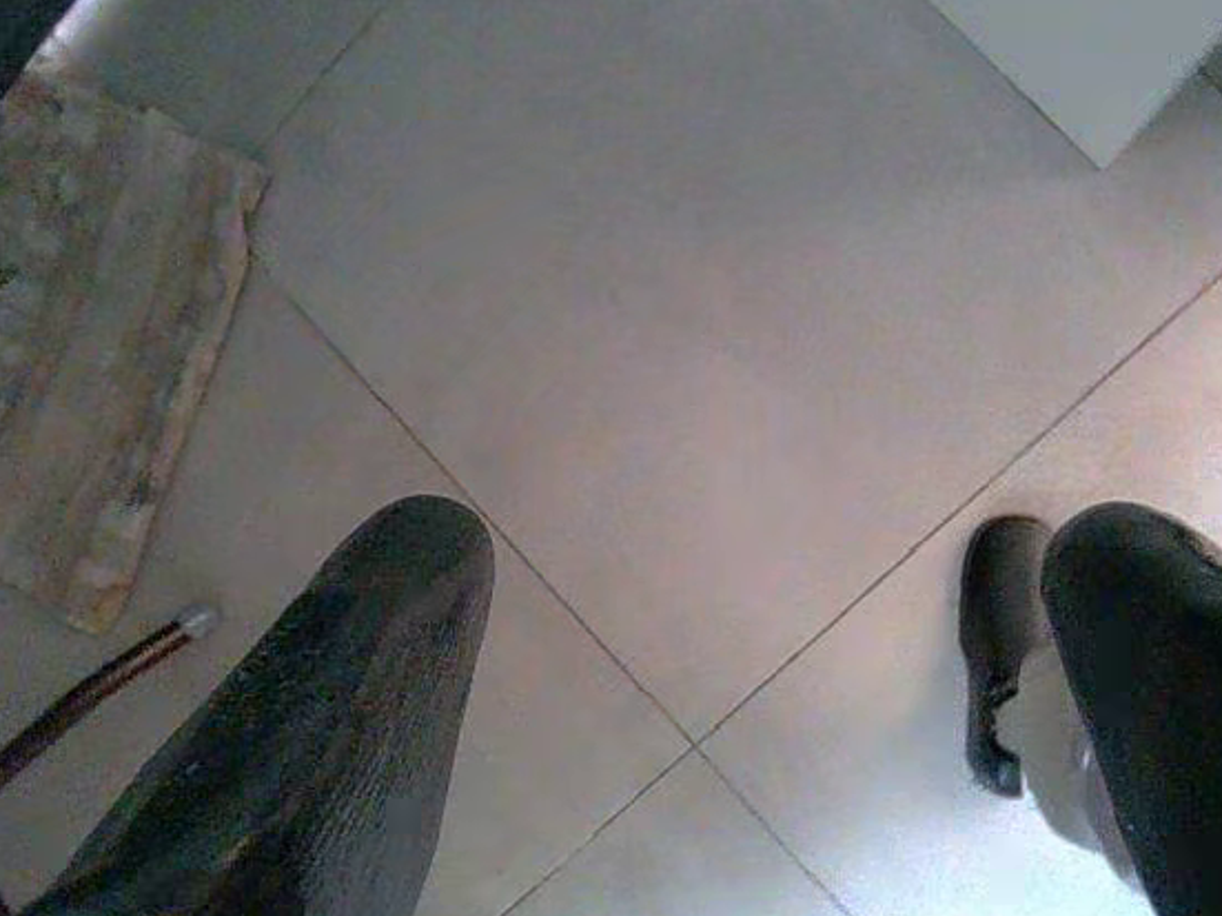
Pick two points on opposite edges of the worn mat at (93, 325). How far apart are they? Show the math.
Real span ≈ 39.3 cm
Opposite edges: (38, 599), (138, 108)
Span in the image = √((138 − 38)² + (599 − 108)²) = 501 px
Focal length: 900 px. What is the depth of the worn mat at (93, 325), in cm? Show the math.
Depth = focal length × real span / span in the image = 900 × 39.3 / 501 = 70.6 cm
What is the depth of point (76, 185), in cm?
69.6
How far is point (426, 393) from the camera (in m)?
0.665
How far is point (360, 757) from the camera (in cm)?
6.7
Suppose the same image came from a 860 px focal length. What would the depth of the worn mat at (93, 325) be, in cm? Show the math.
Depth = focal length × real span / span in the image = 860 × 39.3 / 501 = 67.5 cm
